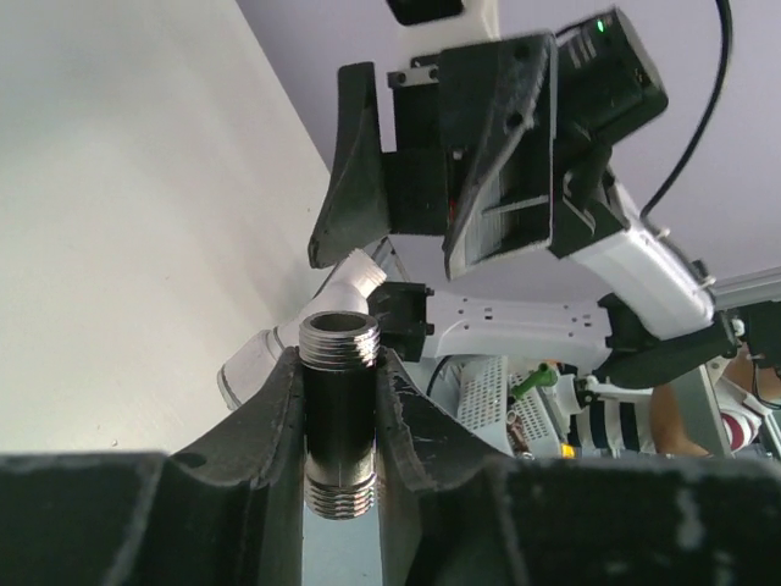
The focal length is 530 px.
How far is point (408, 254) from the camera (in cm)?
90.7
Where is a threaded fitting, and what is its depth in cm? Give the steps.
Location: (339, 423)
Edge pixels: (305, 415), (375, 415)
Apparent size = 375 - 305 = 70 px
Physical size: about 1.2 cm
Distance = focal length * physical size / apparent size = 530 * 1.2 / 70 = 9.1 cm
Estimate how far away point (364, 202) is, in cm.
29.7
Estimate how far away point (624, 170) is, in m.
0.720
